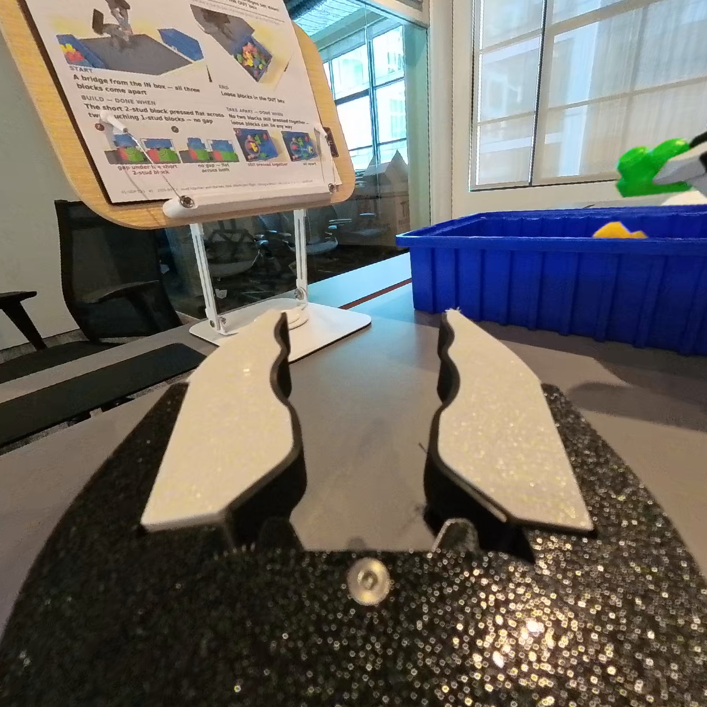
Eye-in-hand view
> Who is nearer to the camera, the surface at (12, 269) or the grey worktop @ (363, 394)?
the grey worktop @ (363, 394)
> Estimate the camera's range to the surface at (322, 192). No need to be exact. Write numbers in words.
forty-four centimetres
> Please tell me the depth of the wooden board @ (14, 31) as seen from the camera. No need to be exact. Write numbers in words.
twenty-seven centimetres
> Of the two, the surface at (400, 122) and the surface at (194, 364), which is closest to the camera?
the surface at (194, 364)
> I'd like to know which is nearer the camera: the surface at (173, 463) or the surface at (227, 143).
the surface at (173, 463)
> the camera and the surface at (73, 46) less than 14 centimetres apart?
no
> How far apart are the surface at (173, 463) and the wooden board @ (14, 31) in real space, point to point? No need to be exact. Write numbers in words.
forty-one centimetres
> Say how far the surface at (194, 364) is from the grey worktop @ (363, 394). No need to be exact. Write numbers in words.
twenty-one centimetres
